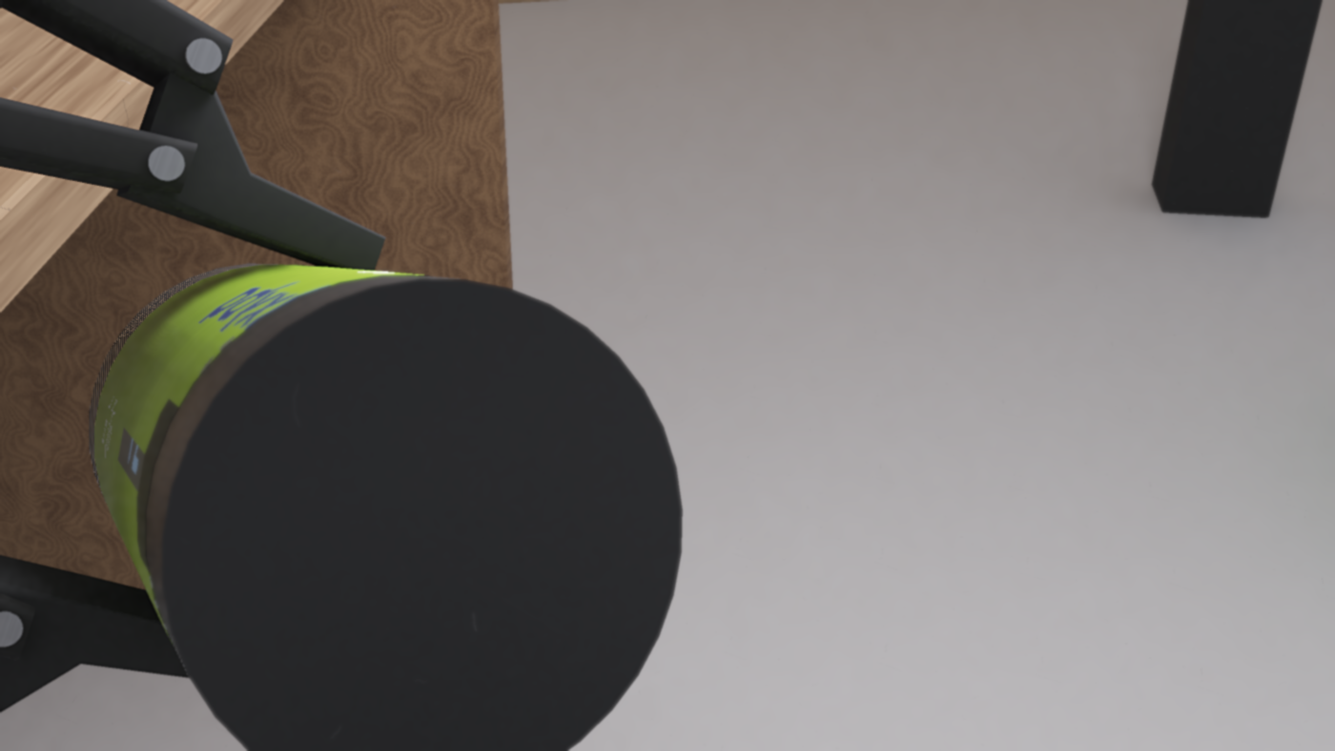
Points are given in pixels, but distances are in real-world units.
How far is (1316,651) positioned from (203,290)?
1602 mm

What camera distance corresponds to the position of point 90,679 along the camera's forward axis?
5.099 feet

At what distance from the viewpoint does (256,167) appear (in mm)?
1261

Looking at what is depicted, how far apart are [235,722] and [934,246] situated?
2259 mm

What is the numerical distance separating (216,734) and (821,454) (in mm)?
781

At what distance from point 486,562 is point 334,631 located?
17 millimetres

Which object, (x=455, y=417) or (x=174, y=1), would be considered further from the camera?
(x=174, y=1)

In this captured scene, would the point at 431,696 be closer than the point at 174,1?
Yes

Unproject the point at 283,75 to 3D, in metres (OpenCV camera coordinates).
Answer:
(-0.301, -0.235, 1.215)

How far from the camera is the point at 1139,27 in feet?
10.371

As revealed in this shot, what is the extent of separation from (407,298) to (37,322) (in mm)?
1325

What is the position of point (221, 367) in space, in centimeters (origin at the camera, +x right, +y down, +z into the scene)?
(-4.4, -0.1, 15.4)

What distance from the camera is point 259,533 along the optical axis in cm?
14.8

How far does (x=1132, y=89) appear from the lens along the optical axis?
288.3cm

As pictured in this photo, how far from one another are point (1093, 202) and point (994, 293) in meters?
0.364

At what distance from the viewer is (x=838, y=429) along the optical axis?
193.9 cm

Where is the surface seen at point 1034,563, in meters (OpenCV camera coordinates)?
(0.408, 0.209, 1.722)

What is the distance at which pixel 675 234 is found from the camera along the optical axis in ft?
7.789

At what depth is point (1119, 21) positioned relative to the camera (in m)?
3.188

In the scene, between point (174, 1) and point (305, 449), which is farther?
point (174, 1)

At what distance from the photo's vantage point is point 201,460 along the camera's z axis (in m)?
0.146
